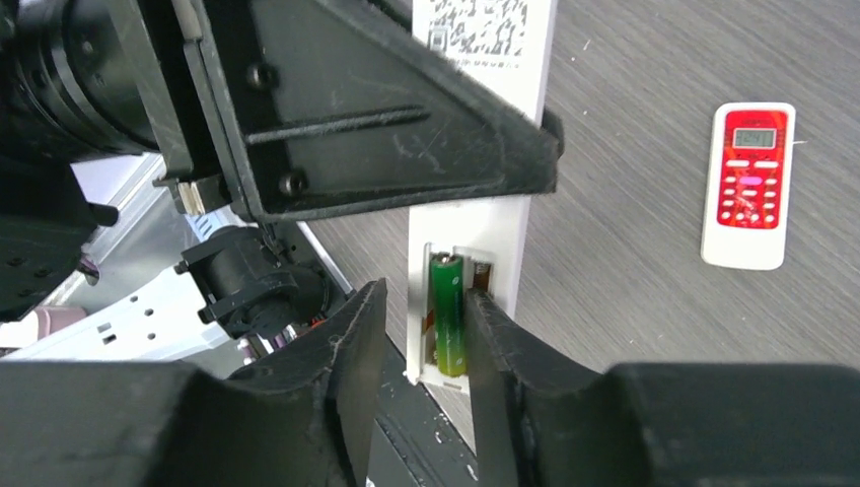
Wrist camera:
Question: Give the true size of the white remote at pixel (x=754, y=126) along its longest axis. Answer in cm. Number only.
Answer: 13.3

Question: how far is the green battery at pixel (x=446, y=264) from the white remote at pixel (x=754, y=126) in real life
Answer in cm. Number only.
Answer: 34.1

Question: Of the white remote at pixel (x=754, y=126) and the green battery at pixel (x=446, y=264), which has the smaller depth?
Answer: green battery

